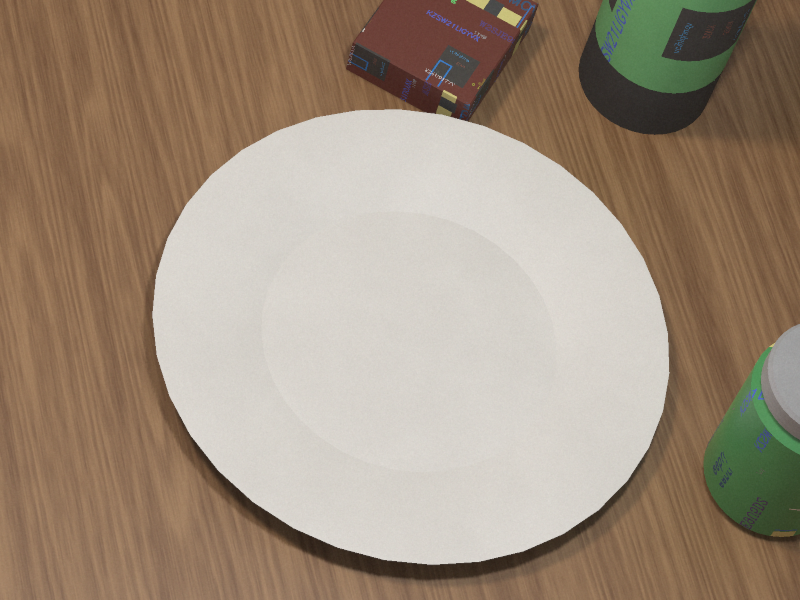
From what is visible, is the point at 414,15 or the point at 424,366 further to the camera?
the point at 414,15

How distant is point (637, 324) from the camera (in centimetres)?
128.7

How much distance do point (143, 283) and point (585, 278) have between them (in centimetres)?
23.3

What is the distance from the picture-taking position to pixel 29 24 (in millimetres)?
1336

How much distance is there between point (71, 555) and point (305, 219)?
0.228m

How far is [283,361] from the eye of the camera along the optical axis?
1251 mm

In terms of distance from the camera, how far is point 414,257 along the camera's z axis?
4.257ft

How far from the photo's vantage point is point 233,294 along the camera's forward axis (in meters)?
1.261

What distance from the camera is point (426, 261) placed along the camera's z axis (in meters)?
1.297

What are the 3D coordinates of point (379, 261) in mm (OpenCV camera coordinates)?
(-11, -20, 1292)

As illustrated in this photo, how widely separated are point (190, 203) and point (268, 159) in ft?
0.171

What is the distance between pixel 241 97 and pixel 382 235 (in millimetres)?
113

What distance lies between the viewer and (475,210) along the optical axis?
4.317ft

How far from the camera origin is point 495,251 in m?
1.308

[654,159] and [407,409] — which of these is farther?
[654,159]

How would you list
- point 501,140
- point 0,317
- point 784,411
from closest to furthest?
point 784,411 → point 0,317 → point 501,140

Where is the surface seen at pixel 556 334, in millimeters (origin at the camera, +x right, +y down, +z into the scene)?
(82, 18, 1288)

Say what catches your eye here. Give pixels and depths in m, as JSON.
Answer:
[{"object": "box", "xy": [440, 50], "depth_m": 1.343}]
